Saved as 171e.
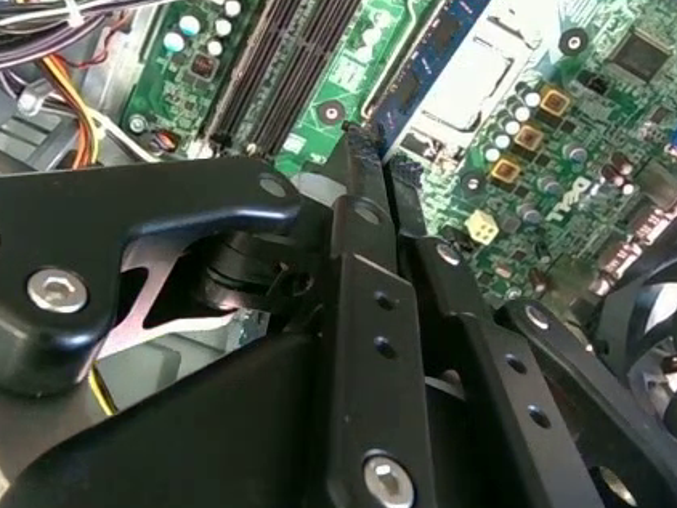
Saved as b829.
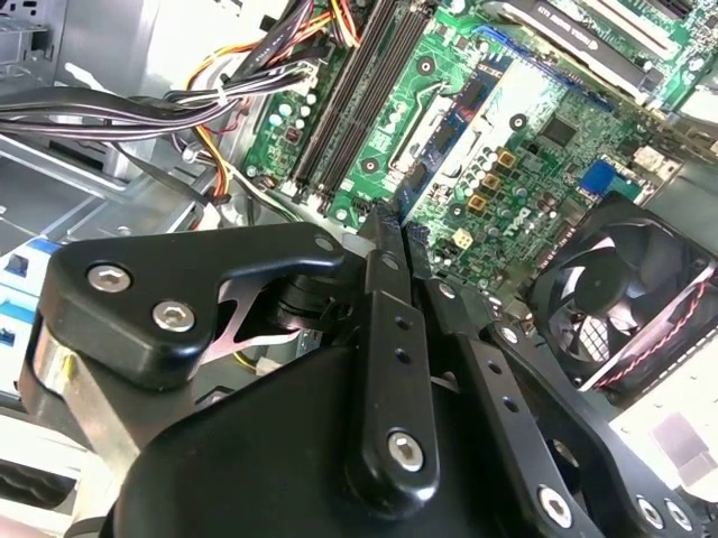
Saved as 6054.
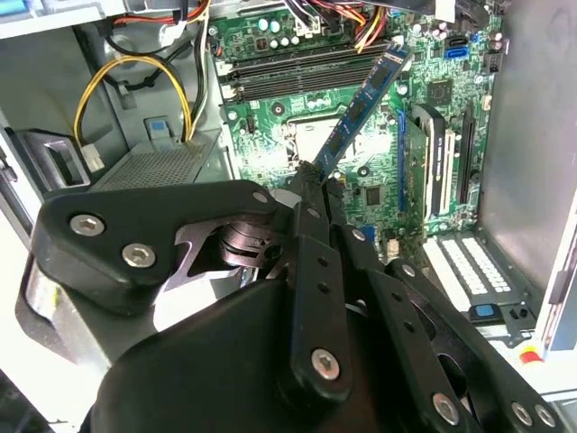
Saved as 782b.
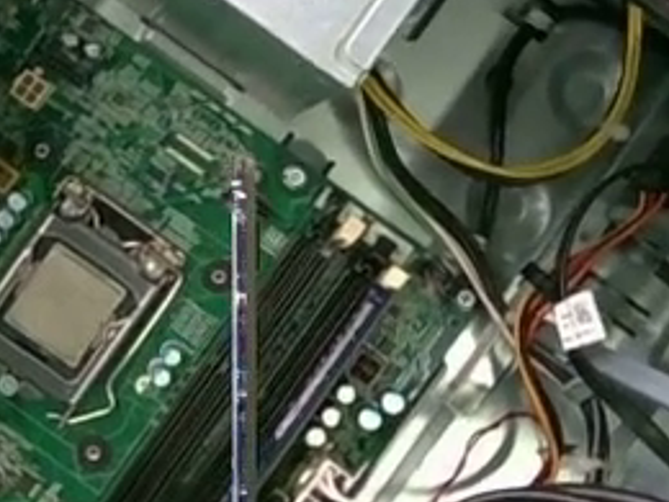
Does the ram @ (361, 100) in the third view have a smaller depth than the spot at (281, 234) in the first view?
No
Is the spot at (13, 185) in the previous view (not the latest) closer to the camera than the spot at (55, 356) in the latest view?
Yes
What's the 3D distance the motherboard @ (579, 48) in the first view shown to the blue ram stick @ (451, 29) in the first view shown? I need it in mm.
121
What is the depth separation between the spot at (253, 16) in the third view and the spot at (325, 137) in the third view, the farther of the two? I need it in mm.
47
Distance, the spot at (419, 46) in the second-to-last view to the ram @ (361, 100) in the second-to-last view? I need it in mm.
185
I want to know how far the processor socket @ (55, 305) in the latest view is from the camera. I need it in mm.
340
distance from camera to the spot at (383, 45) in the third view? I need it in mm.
293
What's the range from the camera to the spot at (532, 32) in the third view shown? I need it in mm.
259
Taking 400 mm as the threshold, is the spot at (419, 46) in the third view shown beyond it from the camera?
No
